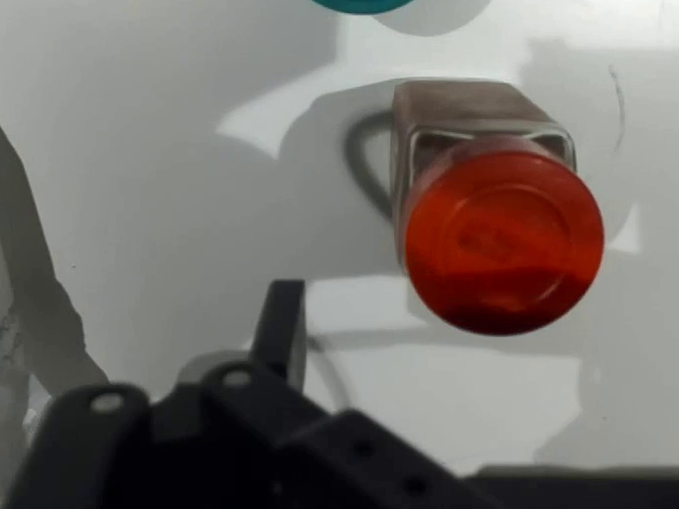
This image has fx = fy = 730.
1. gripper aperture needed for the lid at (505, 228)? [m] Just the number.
0.044
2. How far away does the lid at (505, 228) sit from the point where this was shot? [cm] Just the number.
15.6
